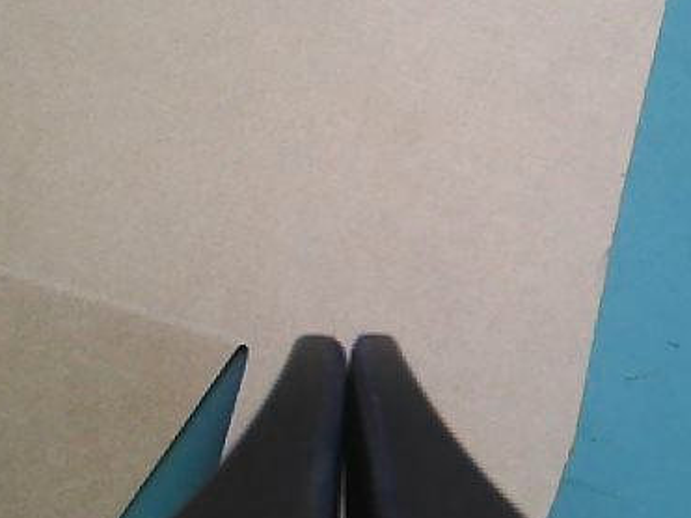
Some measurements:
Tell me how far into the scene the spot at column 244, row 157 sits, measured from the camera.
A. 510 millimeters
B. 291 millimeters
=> B
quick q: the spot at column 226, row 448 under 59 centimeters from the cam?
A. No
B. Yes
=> B
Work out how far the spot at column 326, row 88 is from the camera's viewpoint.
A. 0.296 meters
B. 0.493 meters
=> A
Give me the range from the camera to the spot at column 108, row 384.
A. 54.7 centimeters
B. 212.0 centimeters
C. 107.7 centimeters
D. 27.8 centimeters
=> D
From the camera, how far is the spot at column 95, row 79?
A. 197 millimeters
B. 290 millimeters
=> B
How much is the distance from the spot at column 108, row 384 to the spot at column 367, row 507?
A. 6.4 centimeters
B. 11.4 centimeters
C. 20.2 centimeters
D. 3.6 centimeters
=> C
